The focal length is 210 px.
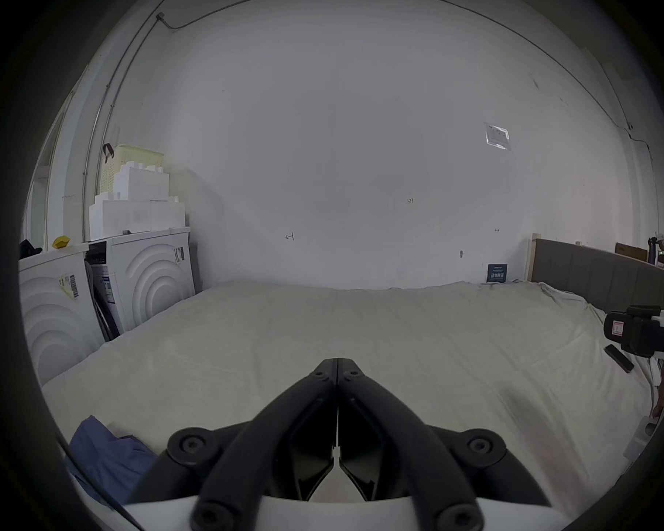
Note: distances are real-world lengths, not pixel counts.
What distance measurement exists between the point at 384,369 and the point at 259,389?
10.64 inches

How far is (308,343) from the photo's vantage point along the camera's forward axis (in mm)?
527

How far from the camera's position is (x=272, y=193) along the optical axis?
1.040 m

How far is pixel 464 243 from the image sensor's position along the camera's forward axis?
3.404 ft

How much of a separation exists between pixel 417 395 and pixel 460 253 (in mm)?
977

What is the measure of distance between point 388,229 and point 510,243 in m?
0.861

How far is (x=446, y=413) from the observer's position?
0.272 m

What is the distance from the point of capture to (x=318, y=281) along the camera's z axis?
111.5cm

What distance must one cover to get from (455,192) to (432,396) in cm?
106.7

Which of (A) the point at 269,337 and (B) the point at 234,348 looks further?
(A) the point at 269,337

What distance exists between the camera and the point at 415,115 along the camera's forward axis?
35.95 inches

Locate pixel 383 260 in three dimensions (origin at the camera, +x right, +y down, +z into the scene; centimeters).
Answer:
(27.2, -2.6, 107.9)

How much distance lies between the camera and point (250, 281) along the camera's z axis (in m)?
1.097

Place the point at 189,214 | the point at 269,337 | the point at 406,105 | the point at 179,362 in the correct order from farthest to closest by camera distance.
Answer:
the point at 189,214
the point at 406,105
the point at 269,337
the point at 179,362

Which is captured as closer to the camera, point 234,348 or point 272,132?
point 234,348

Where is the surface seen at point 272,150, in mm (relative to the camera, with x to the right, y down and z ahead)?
(-325, -625, 992)

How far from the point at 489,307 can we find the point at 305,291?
82.5cm

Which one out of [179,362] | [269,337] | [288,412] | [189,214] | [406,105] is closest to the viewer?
[288,412]

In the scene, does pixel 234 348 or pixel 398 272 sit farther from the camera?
pixel 398 272

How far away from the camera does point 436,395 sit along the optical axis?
0.321 m

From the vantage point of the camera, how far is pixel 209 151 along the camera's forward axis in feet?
3.291

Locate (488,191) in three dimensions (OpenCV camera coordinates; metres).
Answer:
(0.940, -0.454, 0.966)

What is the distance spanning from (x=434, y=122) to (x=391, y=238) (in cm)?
74.4
